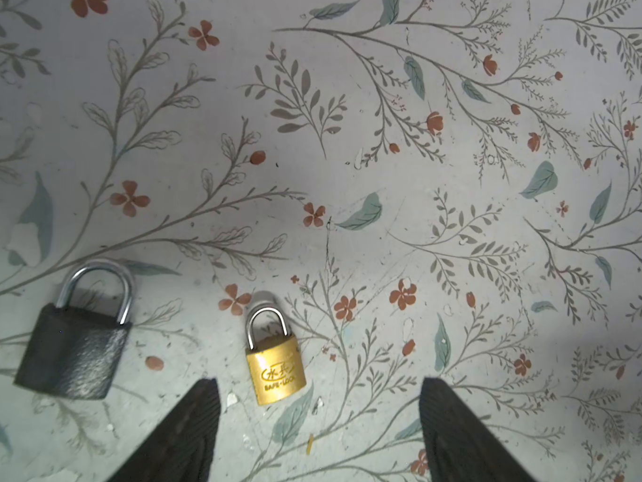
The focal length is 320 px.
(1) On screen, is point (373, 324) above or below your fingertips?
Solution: In the image, point (373, 324) is above the fingertips.
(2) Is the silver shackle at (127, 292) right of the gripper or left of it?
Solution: Left!
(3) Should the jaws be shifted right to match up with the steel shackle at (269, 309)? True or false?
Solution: False.
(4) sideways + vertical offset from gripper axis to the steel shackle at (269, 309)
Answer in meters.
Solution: The gripper should go 0.023 meters left and 0.022 meters down.
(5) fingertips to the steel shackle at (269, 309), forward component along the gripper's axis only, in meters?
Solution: That'd be 0.060 meters.
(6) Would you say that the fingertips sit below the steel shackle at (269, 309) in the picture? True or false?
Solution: True.
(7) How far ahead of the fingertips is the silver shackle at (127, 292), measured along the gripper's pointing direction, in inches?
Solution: Around 1.7 inches forward.
